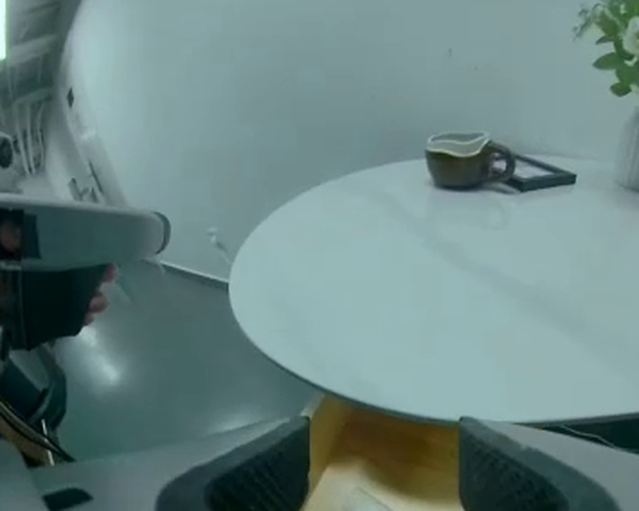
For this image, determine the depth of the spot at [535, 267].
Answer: It's roughly 0.18 meters from the lens.
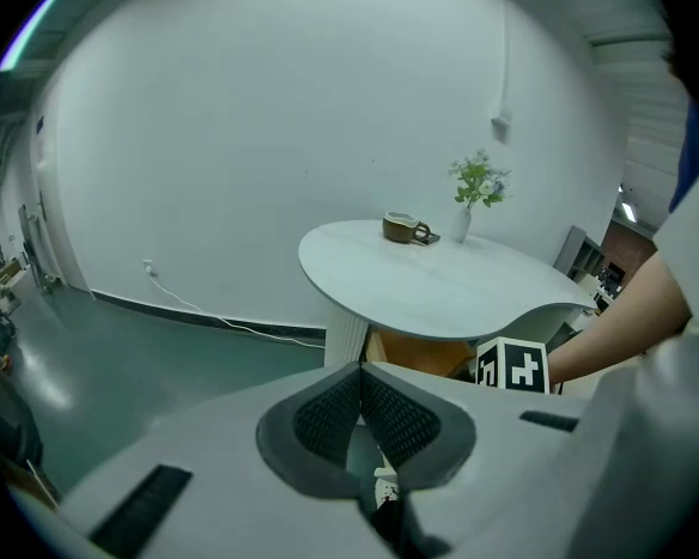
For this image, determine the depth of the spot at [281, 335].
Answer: It's roughly 1.03 meters from the lens.
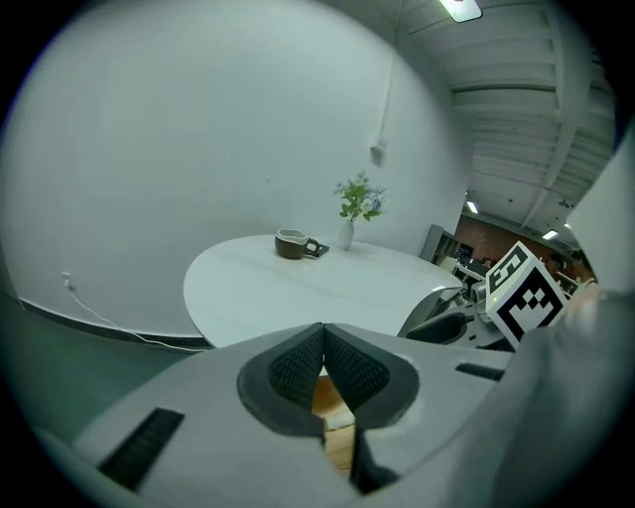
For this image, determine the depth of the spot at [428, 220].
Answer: It's roughly 1.27 meters from the lens.
